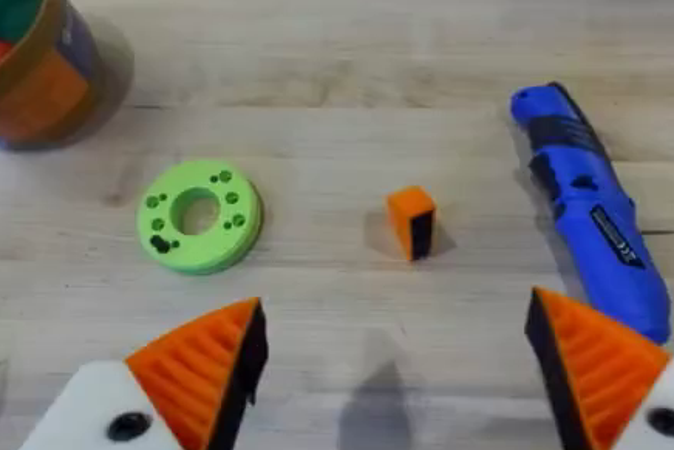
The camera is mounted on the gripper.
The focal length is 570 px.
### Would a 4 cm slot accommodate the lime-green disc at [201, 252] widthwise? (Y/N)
N.

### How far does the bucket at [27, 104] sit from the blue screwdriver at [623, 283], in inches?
Roughly 17.1 in in a straight line.

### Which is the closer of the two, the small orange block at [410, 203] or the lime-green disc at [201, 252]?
The small orange block is nearer the lens.

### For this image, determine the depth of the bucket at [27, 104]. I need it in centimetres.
Its depth is about 40.8 cm.

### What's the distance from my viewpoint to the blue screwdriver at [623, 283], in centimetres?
Roughly 36.6 cm from the viewpoint.

